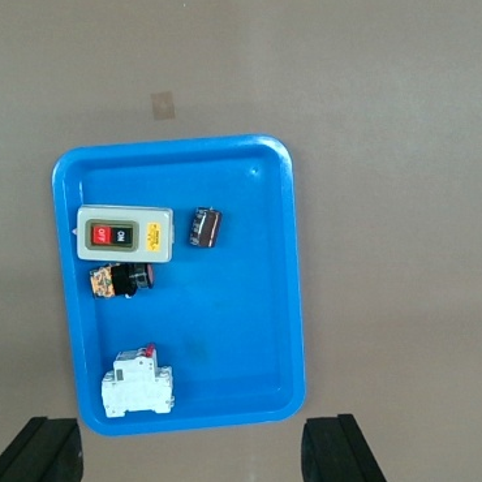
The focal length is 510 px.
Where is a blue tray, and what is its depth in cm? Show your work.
Pixel: (218, 313)
Edge pixels: (169, 142), (193, 427)
Apparent span = sqrt((193 - 169)**2 + (427 - 142)**2) = 286 px
Physical span ~ 33.0 cm
Distance = focal length * physical span / apparent span = 510 * 33.0 / 286 = 58.8 cm
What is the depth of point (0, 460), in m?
0.176
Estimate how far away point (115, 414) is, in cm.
57.5
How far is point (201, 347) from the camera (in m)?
0.610
